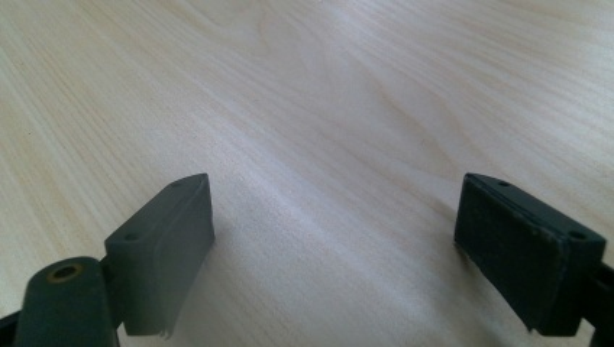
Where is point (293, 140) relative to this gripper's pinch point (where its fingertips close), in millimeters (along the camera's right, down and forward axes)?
(-14, -19, 9)

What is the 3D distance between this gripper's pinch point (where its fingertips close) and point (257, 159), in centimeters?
3.0

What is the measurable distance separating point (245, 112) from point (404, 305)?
0.091 meters

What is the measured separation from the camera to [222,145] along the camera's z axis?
0.120 meters

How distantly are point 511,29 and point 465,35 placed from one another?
23 mm

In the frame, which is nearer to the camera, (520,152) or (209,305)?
(209,305)

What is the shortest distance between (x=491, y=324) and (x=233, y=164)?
97mm

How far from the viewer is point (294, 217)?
106mm

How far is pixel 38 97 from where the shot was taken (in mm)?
133

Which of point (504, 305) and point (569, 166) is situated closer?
point (504, 305)

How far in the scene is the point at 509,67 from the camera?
139 millimetres

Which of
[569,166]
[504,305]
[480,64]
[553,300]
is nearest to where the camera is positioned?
[553,300]

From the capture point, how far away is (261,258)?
10.0 centimetres

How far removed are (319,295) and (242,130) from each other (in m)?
0.067

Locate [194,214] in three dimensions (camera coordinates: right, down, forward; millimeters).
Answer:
(-28, 10, 79)

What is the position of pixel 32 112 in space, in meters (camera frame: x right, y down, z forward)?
(-0.113, -0.025, 0.129)

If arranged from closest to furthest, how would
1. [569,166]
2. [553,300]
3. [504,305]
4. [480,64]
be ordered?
[553,300]
[504,305]
[569,166]
[480,64]

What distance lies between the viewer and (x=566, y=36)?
147mm

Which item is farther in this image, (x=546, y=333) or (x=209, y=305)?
(x=209, y=305)

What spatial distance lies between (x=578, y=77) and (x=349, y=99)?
0.100 meters

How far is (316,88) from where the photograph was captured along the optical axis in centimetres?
13.3

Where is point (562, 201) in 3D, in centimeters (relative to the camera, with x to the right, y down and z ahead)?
(8.9, 1.0, 10.8)

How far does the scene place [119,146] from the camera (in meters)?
0.121

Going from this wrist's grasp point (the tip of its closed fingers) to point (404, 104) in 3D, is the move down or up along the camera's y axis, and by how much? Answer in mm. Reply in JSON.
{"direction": "up", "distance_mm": 35}

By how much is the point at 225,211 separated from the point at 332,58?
0.084m

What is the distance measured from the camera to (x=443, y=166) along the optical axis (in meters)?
0.115

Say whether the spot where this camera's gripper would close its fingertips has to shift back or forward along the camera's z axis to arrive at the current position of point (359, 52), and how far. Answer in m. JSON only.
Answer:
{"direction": "forward", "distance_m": 0.031}
